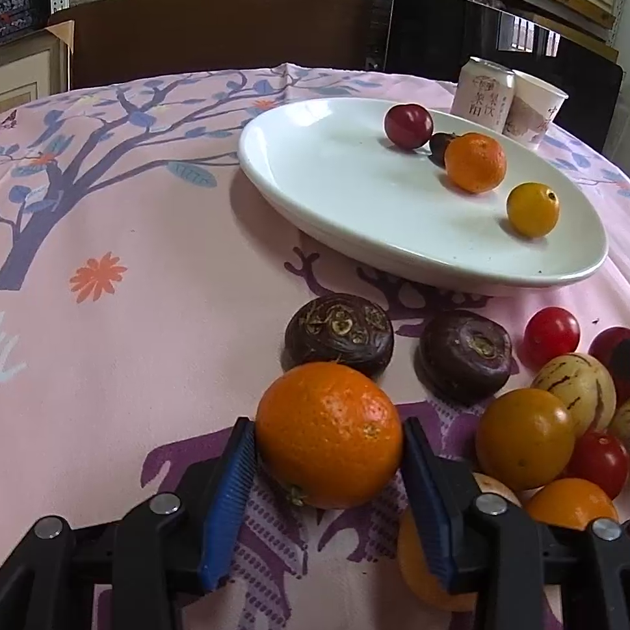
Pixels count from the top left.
(1) Quick one: is the orange at [326, 425] under 70 millimetres wide?
Solution: yes
(2) Tell me which of the paper cup at [536, 103] and the dark brown fruit at [333, 328] sits nearer to the lens.
Solution: dark brown fruit
